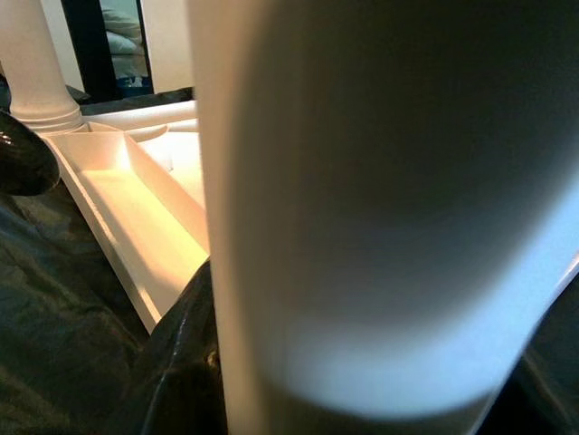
Comparing how far the spot at (33, 99) and the spot at (109, 196) are from the camera, the farther is the spot at (33, 99).
Looking at the spot at (163, 368) and the spot at (59, 94), what sits nearer the lens is the spot at (163, 368).
The camera sees the spot at (146, 159) at a depth of 10.6 inches.
Between the spot at (92, 125) and the spot at (409, 253), the lens is nearest to the spot at (409, 253).
A straight line from the spot at (109, 196) to the spot at (163, 368) would be 8.8 inches long.
A string stretched from the spot at (409, 253) to the spot at (59, 94) would measure 13.5 inches.
